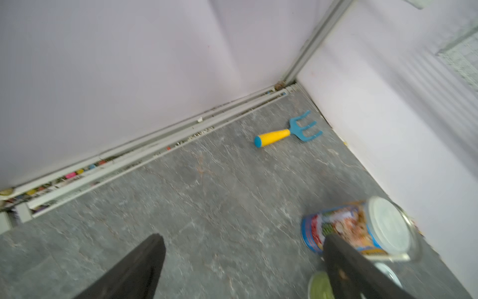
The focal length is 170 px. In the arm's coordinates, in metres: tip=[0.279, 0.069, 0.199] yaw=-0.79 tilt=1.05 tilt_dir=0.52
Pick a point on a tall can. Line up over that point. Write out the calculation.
Tall can: pixel (362, 228)
Going straight down, the gripper lands at: (187, 247)
Error right in the picture: about 0.208 m
Error up in the picture: about 0.021 m
Picture right, in the arm's axes = (cos(yaw), sin(yaw)) = (cos(-0.79), sin(-0.79)) = (0.704, -0.710)
Picture up, in the arm's axes = (-sin(yaw), cos(yaw)) = (0.710, 0.704)
Move = error right * picture right + error up * picture up = 0.208 * (0.704, -0.710) + 0.021 * (0.710, 0.704) = (0.161, -0.133) m
Goal = tip + move = (0.279, 0.069) + (0.161, -0.133) = (0.440, -0.064) m
Distance to move = sqrt(0.161^2 + (-0.133)^2) = 0.209 m
Lined up to begin with (within 0.02 m)? 0.209 >= 0.02, so no
